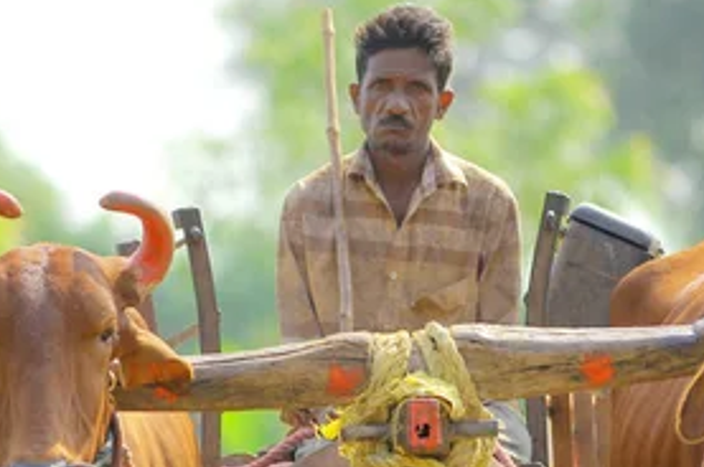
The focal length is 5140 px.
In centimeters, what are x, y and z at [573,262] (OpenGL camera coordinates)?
(72, -10, -1673)

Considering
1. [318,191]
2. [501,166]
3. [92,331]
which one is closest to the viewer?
[92,331]

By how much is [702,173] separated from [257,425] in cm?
2185

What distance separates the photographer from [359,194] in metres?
16.1

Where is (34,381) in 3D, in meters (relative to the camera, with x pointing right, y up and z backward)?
(-0.73, -0.34, -11.85)

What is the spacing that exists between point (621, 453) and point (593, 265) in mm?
1680

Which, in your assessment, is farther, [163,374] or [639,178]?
[639,178]

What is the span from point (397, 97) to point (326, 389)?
11.8 feet

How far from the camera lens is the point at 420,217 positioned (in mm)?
16031

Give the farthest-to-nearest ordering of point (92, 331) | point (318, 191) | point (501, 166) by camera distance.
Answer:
point (501, 166) > point (318, 191) > point (92, 331)

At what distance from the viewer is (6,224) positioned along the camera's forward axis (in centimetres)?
5333

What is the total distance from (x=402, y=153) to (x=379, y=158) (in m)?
0.08

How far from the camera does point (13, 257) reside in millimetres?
12375

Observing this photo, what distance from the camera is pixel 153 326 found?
1560cm

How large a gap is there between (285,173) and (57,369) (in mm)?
62772

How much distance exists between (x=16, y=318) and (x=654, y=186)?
65.2m

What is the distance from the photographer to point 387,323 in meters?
15.9

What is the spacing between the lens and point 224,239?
7614 cm

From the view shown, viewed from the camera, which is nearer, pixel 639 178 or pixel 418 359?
pixel 418 359

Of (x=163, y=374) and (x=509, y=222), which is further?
(x=509, y=222)

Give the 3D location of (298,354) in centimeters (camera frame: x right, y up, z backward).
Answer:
(-13, -30, -1260)

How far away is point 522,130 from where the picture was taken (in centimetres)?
6841

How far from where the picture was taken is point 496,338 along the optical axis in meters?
12.6
